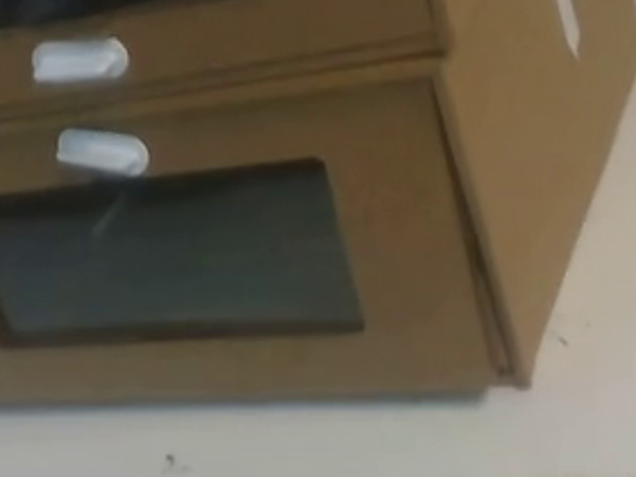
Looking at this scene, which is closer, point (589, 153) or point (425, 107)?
point (425, 107)

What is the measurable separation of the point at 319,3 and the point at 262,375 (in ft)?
0.574

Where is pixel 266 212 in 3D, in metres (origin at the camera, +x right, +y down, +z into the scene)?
(-0.020, -0.010, 0.531)

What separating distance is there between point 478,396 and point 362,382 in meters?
0.046

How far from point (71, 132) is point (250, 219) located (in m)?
0.077

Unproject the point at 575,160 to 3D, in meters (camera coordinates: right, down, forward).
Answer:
(0.111, -0.033, 0.615)

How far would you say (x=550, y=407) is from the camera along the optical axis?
0.528m

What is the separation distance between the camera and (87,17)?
49.9 cm

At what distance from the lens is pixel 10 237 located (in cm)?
58.1

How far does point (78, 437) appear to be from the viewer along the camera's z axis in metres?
0.595

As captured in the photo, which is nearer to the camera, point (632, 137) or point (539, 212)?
point (539, 212)

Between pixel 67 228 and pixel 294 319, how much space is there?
0.103 metres

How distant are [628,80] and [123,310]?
296 millimetres

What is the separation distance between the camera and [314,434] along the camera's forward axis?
55.0 centimetres

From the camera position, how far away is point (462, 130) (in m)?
0.478

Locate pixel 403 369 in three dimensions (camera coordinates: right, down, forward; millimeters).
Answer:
(34, 52, 546)

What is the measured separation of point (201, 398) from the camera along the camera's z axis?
592 millimetres

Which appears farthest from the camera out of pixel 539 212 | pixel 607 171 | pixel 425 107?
pixel 607 171

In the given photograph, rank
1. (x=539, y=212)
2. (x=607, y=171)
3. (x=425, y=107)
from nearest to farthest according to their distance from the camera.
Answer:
(x=425, y=107) → (x=539, y=212) → (x=607, y=171)

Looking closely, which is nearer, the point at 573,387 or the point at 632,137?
the point at 573,387

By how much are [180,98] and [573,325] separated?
0.617 feet

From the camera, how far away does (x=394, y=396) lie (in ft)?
1.837

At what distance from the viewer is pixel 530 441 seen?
20.20 inches
